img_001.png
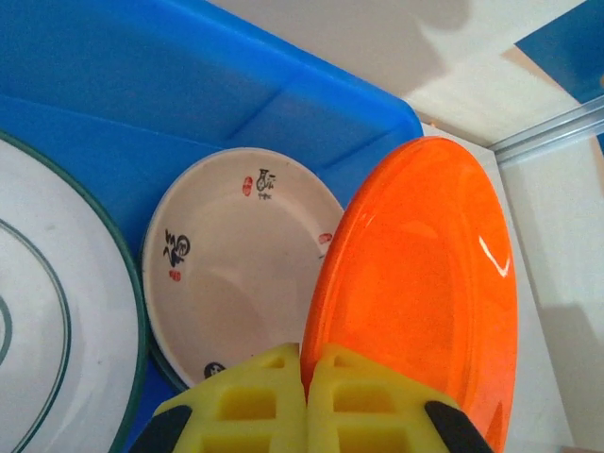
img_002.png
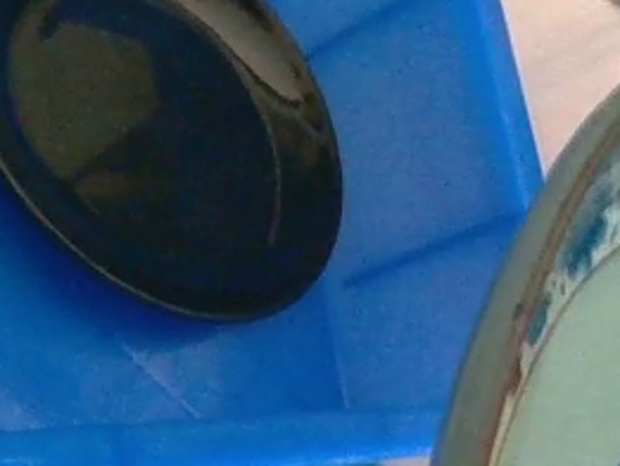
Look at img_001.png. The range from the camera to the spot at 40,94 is 17.7 centimeters.
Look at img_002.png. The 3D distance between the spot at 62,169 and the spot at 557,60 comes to 41.4 centimeters.
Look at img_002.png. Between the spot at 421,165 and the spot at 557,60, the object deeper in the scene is the spot at 557,60.
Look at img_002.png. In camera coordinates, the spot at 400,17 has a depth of 35.6 centimeters.
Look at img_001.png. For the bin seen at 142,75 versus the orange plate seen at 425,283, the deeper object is the bin.
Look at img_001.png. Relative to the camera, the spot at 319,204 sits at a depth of 25.6 centimeters.
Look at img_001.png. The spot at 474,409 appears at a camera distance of 16.5 centimeters.
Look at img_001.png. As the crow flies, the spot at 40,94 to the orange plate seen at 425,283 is 19.7 centimeters.
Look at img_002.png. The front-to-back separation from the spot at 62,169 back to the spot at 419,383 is 4.5 centimeters.
